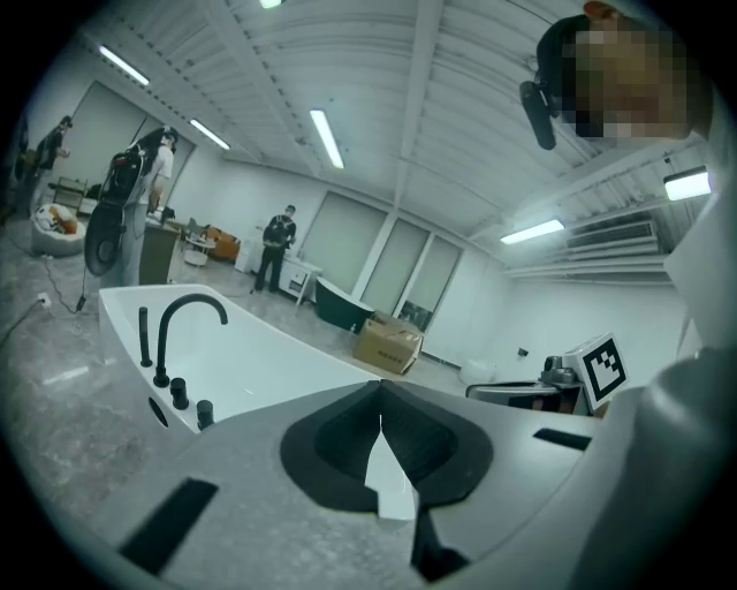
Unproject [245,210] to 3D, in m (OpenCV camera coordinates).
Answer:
(-3.405, -2.245, 3.792)

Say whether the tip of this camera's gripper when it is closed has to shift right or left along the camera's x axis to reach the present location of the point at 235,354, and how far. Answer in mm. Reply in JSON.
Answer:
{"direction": "left", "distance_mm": 880}

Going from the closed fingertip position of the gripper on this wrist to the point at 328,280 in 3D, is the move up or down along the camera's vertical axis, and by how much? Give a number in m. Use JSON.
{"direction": "up", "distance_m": 0.363}

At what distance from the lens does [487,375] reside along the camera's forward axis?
2780 millimetres

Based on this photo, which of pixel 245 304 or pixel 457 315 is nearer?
pixel 245 304

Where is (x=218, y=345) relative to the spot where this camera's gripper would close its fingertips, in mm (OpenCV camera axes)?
(-1028, 283, 791)

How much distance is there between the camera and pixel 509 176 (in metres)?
1.580

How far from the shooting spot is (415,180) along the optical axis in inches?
106.02

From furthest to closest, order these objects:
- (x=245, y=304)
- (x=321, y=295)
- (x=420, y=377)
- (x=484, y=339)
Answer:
1. (x=484, y=339)
2. (x=321, y=295)
3. (x=420, y=377)
4. (x=245, y=304)

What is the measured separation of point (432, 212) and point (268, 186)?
4149 millimetres

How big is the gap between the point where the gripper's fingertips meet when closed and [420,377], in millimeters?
2798

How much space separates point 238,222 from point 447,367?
20.699ft

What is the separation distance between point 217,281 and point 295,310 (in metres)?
1.489

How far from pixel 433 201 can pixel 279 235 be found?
3.005 m

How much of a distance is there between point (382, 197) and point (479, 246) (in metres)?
2.332

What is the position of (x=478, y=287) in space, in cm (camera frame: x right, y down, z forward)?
(238.8, -15.1, 361.9)

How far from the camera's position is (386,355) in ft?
7.462

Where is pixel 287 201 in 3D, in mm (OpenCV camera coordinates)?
(-2124, -2303, 3761)

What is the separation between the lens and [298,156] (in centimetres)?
313.9

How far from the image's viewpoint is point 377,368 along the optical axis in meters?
2.286

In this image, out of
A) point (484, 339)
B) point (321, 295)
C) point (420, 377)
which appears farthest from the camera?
point (484, 339)

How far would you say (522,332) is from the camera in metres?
2.777

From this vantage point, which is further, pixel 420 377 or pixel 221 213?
pixel 221 213

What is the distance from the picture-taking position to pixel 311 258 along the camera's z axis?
153.67 inches

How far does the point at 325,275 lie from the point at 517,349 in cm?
432.0

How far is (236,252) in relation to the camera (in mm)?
3778

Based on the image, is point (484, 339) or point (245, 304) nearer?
point (245, 304)
